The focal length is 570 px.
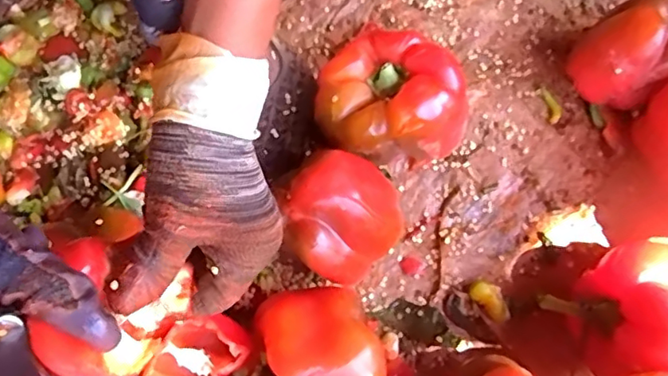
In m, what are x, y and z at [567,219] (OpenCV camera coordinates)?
(0.187, 0.026, 0.489)

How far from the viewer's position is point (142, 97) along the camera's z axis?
46.8 centimetres

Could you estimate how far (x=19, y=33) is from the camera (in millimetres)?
474

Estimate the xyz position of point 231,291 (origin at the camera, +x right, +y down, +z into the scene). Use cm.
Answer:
(-5.3, 5.3, 28.8)

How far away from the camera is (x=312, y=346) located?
1.167ft

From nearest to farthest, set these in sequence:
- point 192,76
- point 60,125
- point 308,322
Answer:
point 192,76, point 308,322, point 60,125

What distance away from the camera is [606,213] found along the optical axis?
0.493 m

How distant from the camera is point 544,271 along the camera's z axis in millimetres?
479

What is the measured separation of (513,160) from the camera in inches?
19.79

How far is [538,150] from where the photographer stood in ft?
1.664

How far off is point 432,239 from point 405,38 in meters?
0.161

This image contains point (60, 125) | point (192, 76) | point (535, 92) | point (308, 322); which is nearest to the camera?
point (192, 76)

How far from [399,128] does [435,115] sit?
0.026 metres

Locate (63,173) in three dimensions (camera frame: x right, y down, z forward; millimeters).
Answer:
(-220, -12, 443)

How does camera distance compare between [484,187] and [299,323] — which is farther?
[484,187]

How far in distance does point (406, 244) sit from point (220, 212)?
0.240 metres

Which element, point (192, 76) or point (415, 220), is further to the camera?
point (415, 220)

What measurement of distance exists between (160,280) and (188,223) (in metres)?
0.039

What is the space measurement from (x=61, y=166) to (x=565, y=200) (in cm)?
41.5

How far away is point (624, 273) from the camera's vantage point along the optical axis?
0.409 meters

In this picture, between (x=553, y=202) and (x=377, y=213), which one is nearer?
(x=377, y=213)

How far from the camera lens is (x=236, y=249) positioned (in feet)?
0.910
